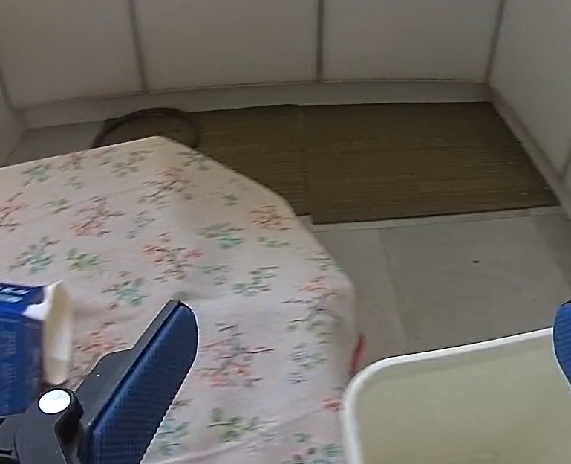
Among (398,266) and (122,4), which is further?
(122,4)

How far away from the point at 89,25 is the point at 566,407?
104.6cm

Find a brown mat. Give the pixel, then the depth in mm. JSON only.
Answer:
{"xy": [393, 165], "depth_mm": 878}

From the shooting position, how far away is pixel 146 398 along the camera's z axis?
0.088 meters

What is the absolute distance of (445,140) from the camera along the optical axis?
927 millimetres

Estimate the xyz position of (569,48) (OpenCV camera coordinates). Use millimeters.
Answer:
(463, -301, 608)

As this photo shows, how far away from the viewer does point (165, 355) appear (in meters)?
0.099

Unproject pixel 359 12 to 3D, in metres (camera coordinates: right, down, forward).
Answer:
(0.140, -0.448, 0.854)

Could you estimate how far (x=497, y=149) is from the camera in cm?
89.9

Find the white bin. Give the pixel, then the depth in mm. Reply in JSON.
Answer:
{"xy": [453, 355], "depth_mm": 306}

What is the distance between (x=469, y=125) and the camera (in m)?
0.963

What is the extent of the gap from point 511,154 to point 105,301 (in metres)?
0.851

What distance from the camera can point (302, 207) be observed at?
2.672 ft

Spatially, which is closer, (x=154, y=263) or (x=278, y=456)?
(x=278, y=456)

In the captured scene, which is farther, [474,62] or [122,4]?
[474,62]

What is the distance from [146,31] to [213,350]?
0.784 meters

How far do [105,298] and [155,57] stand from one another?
0.715m

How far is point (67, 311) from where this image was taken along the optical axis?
1.162ft

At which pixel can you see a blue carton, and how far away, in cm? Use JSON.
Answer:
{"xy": [4, 343], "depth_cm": 25.0}

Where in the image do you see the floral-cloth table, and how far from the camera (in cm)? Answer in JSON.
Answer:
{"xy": [96, 217], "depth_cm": 43.2}

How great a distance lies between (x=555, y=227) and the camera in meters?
0.731
